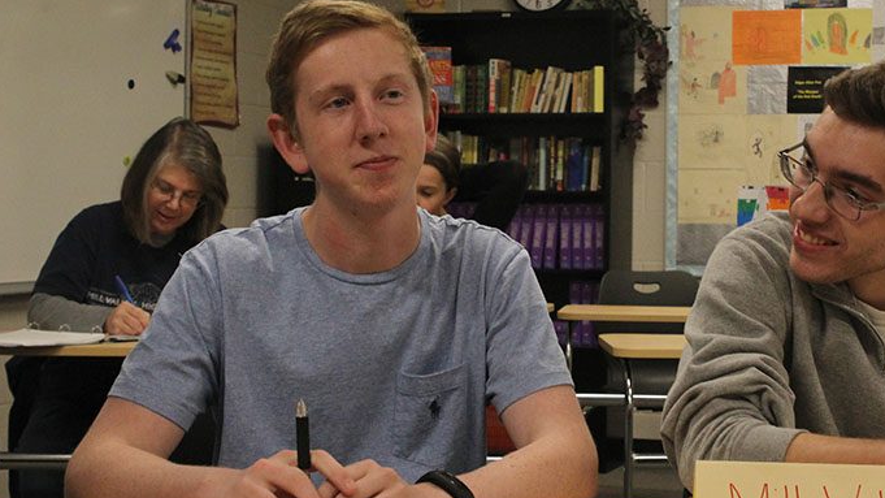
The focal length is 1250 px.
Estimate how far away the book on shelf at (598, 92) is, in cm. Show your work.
Opposite edges: (598, 65), (598, 113)
Actual span ≈ 21.7 cm
Span in the image = 113 - 65 = 48 px
Distance = focal length · actual span / span in the image = 1250 · 21.7 / 48 = 565.1 cm
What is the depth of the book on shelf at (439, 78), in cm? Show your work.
Opposite edges: (431, 46), (448, 109)
Actual span ≈ 30.4 cm
Span in the image = √((448 - 431)² + (109 - 46)²) = 65 px
Distance = focal length · actual span / span in the image = 1250 · 30.4 / 65 = 584.6 cm
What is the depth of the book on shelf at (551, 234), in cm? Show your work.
Opposite edges: (553, 205), (549, 270)
Actual span ≈ 30.3 cm
Span in the image = √((553 - 549)² + (270 - 205)²) = 65 px
Distance = focal length · actual span / span in the image = 1250 · 30.3 / 65 = 582.7 cm
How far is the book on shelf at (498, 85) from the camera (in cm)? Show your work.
Opposite edges: (500, 59), (499, 112)
Actual span ≈ 25.0 cm
Span in the image = √((500 - 499)² + (112 - 59)²) = 53 px
Distance = focal length · actual span / span in the image = 1250 · 25.0 / 53 = 589.6 cm
